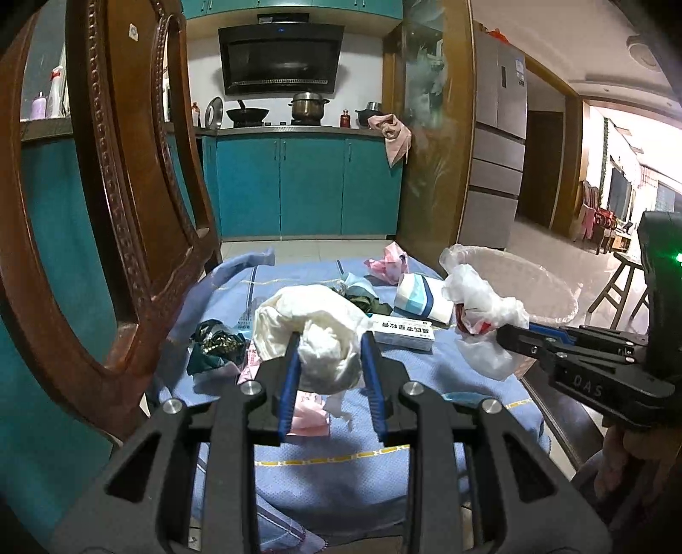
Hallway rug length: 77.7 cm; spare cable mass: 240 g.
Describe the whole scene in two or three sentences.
A gripper in the foreground reaches over a blue cloth scattered with crumpled bags, wrappers and a small white box, with a crumpled white wad between its fingers. A second gripper on the right is at a white plastic bag beside a lined bin. Behind them is a kitchen with teal cabinets, a black range hood and pots on the counter, and a carved wooden chair back stands on the left.

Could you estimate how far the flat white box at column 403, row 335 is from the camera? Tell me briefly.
The depth is 0.289 m.

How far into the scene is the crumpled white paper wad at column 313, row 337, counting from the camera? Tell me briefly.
Maybe 0.114 m.

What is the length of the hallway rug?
The hallway rug is 77.7 cm long.

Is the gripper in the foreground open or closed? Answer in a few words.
Partly open, around a white wad.

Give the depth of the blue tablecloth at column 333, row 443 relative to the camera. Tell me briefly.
0.194 m, roughly.

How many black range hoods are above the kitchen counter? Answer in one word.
One

